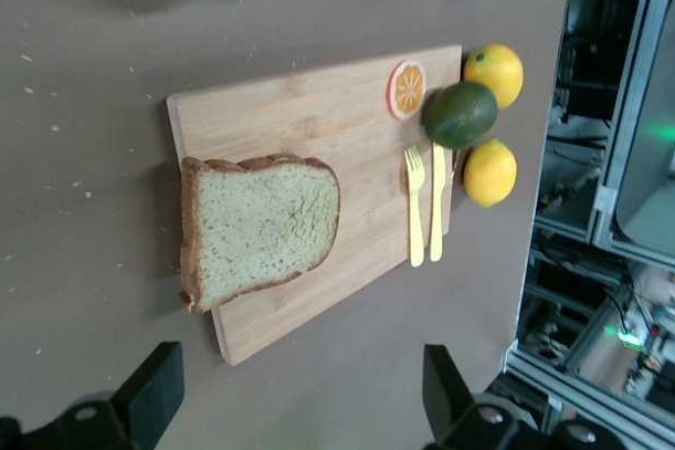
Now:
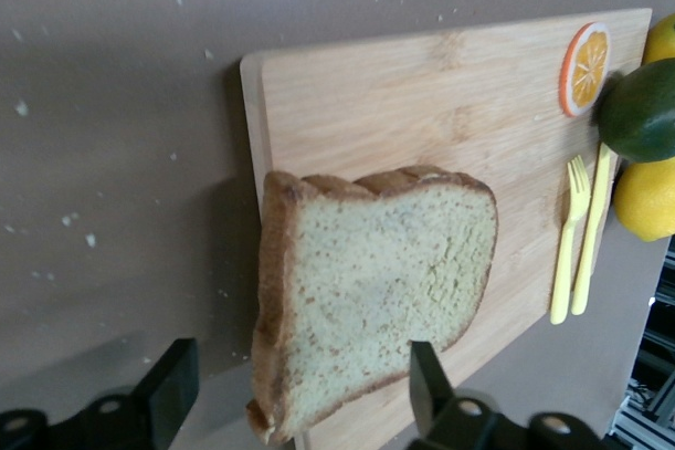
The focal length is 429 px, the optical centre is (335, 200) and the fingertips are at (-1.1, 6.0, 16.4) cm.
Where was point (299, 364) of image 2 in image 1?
[206, 265]
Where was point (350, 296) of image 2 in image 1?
[236, 228]
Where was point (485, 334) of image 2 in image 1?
[353, 268]
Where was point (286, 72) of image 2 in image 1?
[191, 104]
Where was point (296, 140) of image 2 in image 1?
[200, 140]
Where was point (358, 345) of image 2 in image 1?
[245, 258]
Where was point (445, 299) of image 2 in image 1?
[305, 235]
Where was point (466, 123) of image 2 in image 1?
[314, 127]
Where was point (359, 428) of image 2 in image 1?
[258, 322]
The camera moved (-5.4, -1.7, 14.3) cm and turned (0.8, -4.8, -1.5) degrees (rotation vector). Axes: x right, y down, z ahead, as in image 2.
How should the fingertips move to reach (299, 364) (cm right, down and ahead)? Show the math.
Match in image 1: (206, 265)
Lens distortion: small
With the camera's turn undone = (206, 265) rotated by (-0.8, 4.8, 1.5) degrees = (242, 267)
Parallax in y = 267 − 364 = -97 px
Pixels from centre = 267 − 200 = 67 px
Depth = (focal length × move down − pixels from centre × move ahead) / parallax = (429 × (-1.7) − 67 × 14.3) / (-97) = (-729.3 − 958.1) / (-97) = -1687.4 / (-97) = 17.4 cm
Right of the camera = (x − centre x) × depth / focal length = (299 − 335) × 17.4 / 429 = -1.5 cm
Down from the camera = (y − centre y) × depth / focal length = (364 − 200) × 17.4 / 429 = 6.7 cm
Offset = (right, down, depth) − fingertips = (-1.5, 6.7, 17.4) − (-1.1, 6.0, 16.4) = (-0.4, 0.7, 1.0) cm
Is that point where the fingertips would close? maybe
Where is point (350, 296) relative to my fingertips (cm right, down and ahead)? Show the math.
Match in image 1: (236, 228)
Lens distortion: small
With the camera's turn undone = (236, 228) rotated by (-0.8, 4.8, 1.5) degrees = (272, 231)
Parallax in x = 272 − 350 = -78 px
Pixels from centre = 272 − 335 = -63 px
Depth = (focal length × move right − pixels from centre × move ahead) / parallax = (429 × (-5.4) − (-63) × 14.3) / (-78) = (-2316.6 − (-900.9)) / (-78) = -1415.7 / (-78) = 18.2 cm
Right of the camera = (x − centre x) × depth / focal length = (350 − 335) × 18.2 / 429 = 0.6 cm
Down from the camera = (y − centre y) × depth / focal length = (296 − 200) × 18.2 / 429 = 4.1 cm
Offset = (right, down, depth) − fingertips = (0.6, 4.1, 18.2) − (-1.1, 6.0, 16.4) = (1.7, -1.9, 1.8) cm
Is that point where the fingertips would close? no
